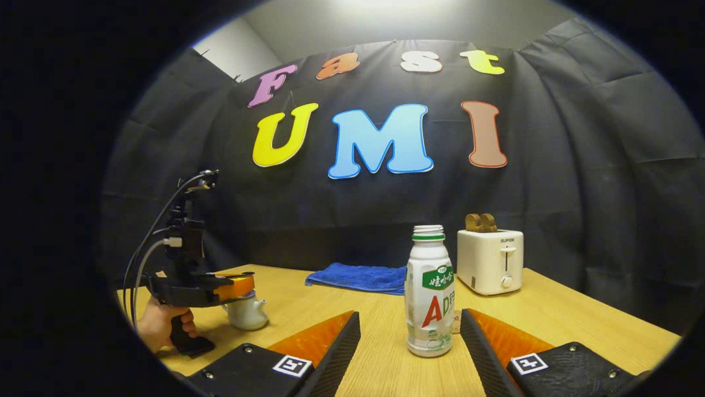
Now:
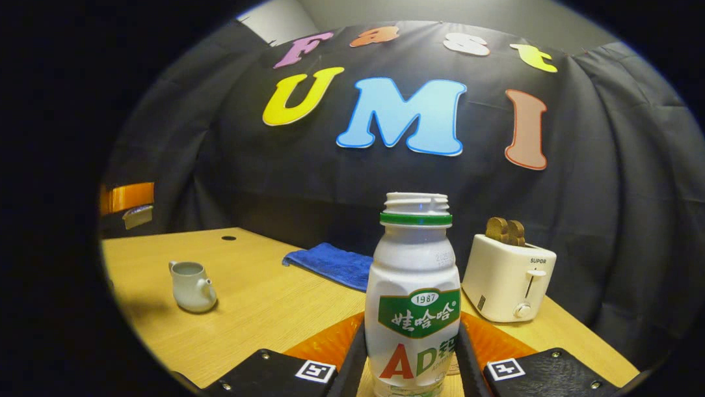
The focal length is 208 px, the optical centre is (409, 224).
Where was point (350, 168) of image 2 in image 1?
[344, 195]
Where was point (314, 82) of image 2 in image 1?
[294, 121]
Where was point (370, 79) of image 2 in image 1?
[344, 112]
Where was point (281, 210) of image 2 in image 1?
[291, 240]
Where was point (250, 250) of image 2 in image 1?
[272, 279]
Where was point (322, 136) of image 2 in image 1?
[313, 171]
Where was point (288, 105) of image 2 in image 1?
[275, 145]
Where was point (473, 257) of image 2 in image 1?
[459, 249]
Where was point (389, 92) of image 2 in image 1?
[363, 123]
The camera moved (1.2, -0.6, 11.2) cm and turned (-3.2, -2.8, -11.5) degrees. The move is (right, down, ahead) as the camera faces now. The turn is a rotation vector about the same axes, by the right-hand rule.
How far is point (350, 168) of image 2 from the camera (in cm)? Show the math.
In image 1: (344, 195)
Lens distortion: too large to triangulate
Depth by eye: about 51.7 cm
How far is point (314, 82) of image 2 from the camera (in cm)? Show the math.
In image 1: (294, 121)
Lens distortion: too large to triangulate
Depth by eye: about 51.0 cm
